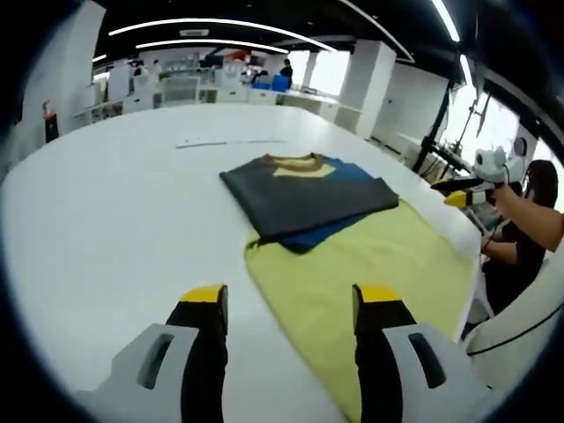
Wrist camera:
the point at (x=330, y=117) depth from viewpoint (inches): 115.7
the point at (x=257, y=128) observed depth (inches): 21.5
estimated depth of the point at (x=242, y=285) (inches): 6.4
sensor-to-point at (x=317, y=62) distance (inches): 179.1
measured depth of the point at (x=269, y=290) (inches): 6.5
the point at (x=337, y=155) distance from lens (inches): 19.4
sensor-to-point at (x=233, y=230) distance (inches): 8.4
